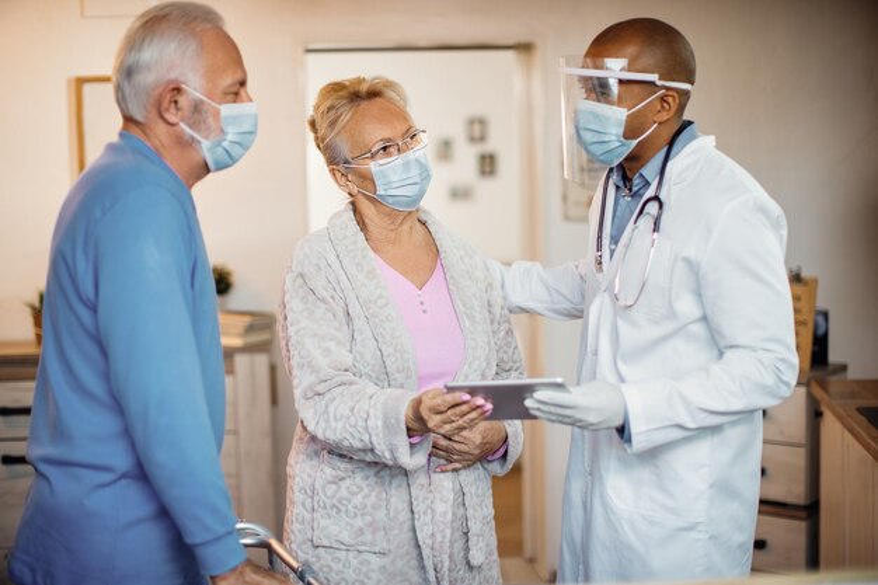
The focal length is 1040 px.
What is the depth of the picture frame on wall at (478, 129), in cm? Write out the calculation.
Opposite edges: (477, 115), (477, 143)
Real size ≈ 16.8 cm
Apparent size = 143 − 115 = 28 px
Depth = focal length × real size / apparent size = 1040 × 16.8 / 28 = 624.0 cm
